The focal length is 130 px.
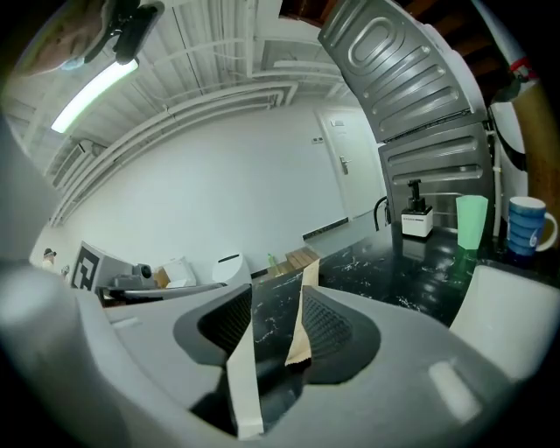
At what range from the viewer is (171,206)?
1611mm

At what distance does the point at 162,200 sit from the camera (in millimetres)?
1574

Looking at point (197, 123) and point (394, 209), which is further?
point (197, 123)

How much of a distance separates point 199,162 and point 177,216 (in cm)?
84.4

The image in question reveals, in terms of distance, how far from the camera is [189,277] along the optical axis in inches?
63.54

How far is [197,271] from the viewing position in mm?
1771

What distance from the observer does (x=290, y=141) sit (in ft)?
6.008

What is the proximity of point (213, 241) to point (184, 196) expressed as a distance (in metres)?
0.773

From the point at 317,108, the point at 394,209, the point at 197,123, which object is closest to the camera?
the point at 394,209

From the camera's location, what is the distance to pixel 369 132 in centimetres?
208.1

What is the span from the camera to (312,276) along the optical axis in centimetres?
23.4

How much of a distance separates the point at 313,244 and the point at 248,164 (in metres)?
1.450

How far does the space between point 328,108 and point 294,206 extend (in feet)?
6.386

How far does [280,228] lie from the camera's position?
1940 mm

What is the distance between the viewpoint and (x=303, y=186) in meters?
1.940

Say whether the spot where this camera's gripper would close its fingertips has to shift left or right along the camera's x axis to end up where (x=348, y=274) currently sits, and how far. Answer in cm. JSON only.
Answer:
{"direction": "right", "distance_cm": 14.4}

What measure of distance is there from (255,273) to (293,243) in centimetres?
73.8

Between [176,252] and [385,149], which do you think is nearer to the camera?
[385,149]

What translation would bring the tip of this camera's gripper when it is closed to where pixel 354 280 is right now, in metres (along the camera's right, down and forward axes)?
(0.145, 0.054, 0.103)

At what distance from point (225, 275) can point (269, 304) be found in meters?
1.387

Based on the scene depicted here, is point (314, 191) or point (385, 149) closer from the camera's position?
point (385, 149)

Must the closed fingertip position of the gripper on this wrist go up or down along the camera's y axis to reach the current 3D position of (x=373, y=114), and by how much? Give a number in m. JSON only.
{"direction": "up", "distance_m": 0.570}

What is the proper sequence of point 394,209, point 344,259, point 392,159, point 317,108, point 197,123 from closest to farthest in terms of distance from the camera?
point 344,259 < point 392,159 < point 394,209 < point 197,123 < point 317,108

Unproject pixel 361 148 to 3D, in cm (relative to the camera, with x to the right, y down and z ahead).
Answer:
(157.0, -138.3, 207.5)

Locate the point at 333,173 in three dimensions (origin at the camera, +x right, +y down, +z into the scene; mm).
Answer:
(907, -787, 2018)

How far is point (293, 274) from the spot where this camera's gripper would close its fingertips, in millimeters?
202

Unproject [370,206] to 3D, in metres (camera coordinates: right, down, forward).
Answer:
(1.755, -0.278, 2.228)
